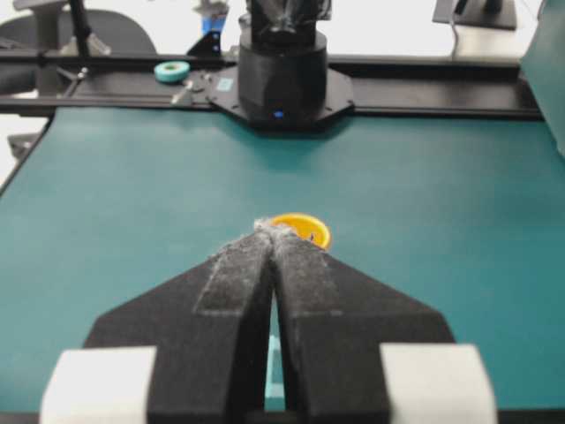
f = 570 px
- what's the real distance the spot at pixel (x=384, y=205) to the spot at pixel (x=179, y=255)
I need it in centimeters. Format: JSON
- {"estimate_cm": 13.7}
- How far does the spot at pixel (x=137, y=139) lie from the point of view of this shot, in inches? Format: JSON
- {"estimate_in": 17.3}
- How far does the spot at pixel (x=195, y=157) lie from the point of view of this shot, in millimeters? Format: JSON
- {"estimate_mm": 420}
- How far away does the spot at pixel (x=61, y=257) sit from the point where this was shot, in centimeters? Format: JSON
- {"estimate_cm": 32.7}
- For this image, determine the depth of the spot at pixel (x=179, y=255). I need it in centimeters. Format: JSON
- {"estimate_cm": 32.9}
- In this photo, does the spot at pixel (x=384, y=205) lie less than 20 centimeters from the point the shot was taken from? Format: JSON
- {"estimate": false}
